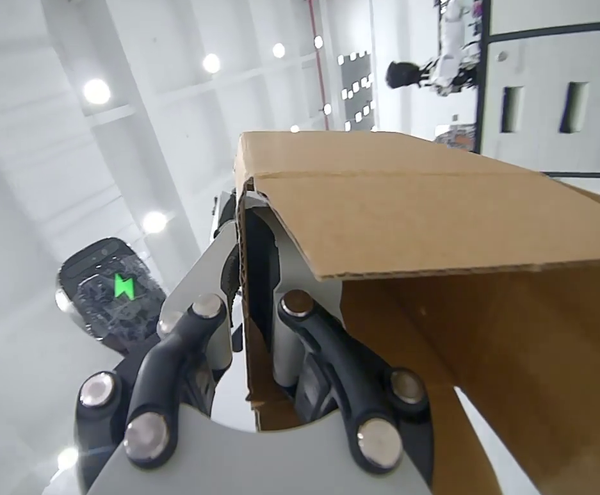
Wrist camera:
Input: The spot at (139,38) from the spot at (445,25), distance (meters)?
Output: approx. 4.328 meters
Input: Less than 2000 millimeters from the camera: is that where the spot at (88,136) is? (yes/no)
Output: no
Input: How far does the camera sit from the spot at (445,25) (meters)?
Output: approx. 1.538 meters
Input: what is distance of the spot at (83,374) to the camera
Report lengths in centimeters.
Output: approx. 382.1 centimeters
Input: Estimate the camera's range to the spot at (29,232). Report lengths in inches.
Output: approx. 134.2 inches
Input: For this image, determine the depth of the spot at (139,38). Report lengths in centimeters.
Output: approx. 398.4 centimeters
